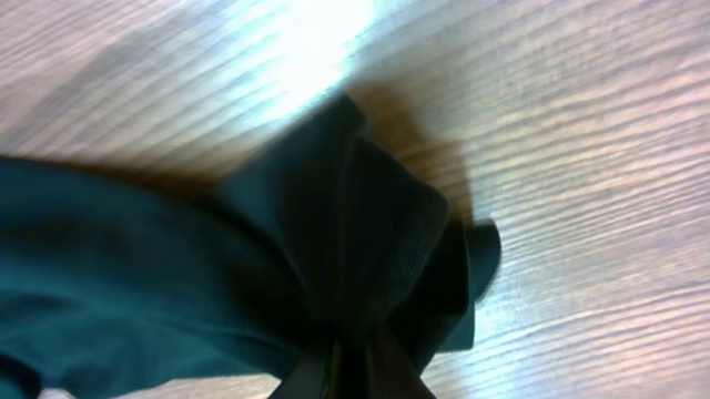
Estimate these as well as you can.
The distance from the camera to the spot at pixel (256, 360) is 11 inches.
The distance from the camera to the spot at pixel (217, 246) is 10 inches.
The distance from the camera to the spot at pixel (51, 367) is 12 inches.
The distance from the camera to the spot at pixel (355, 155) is 8 inches.
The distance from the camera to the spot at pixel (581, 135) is 8 inches.
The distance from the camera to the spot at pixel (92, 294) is 10 inches.
